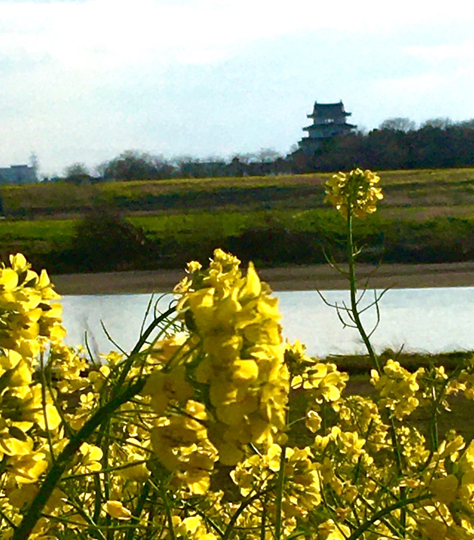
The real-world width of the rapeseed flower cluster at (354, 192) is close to 0.05 m.
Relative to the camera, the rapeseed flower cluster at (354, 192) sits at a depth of 1.41 m.
